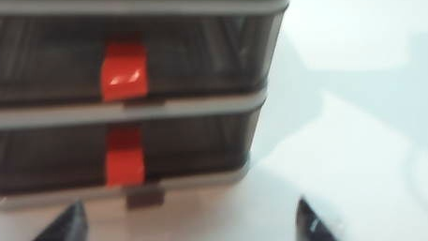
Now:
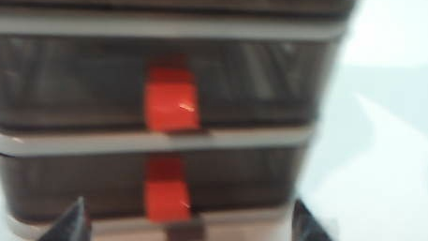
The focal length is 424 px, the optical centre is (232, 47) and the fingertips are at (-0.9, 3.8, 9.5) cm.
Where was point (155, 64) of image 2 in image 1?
[112, 41]
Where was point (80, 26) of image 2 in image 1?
[39, 6]
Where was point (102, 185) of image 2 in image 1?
[64, 156]
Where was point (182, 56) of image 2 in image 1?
[138, 33]
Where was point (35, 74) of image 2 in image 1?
out of view
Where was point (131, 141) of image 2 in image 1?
[90, 113]
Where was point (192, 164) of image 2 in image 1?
[148, 134]
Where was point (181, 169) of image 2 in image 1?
[137, 138]
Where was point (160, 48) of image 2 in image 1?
[115, 26]
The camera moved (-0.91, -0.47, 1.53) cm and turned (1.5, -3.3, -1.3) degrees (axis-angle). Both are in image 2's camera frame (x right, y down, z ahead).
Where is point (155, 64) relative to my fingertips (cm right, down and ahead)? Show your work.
Same point in image 1: (112, 41)
Lens distortion: small
Corrected for the turn = (112, 41) rotated by (-1.5, 3.3, 1.3) degrees = (138, 50)
Disparity in x = 138 − 155 = -17 px
Pixels from centre = 138 − 232 = -94 px
Depth = (focal length × move right − pixels from centre × move ahead) ÷ disparity = (424 × (-0.91) − (-94) × 1.53) ÷ (-17) = (-385.84 − (-143.82)) ÷ (-17) = -242.02 ÷ (-17) = 14.2 cm
Right of the camera = (x − centre x) × depth ÷ focal length = (155 − 232) × 14.2 ÷ 424 = -2.6 cm
Down from the camera = (y − centre y) × depth ÷ focal length = (64 − 47) × 14.2 ÷ 424 = 0.6 cm
Offset = (right, down, depth) − fingertips = (-2.6, 0.6, 14.2) − (-0.9, 3.8, 9.5) = (-1.7, -3.2, 4.7) cm
Would the fingertips close on that exact spot? no
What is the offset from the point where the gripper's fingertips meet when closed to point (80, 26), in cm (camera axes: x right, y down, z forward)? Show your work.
Same point in image 1: (39, 6)
Lens distortion: small, but there's too little parallax to triangulate reliably
Estimated depth ≈ 12.8 cm
Right of the camera = (x − centre x) × depth ÷ focal length = (80 − 232) × 12.8 ÷ 424 = -4.6 cm
Down from the camera = (y − centre y) × depth ÷ focal length = (26 − 47) × 12.8 ÷ 424 = -0.6 cm
Offset = (right, down, depth) − fingertips = (-4.6, -0.6, 12.8) − (-0.9, 3.8, 9.5) = (-3.7, -4.4, 3.3) cm
Would the fingertips close on that exact spot? no
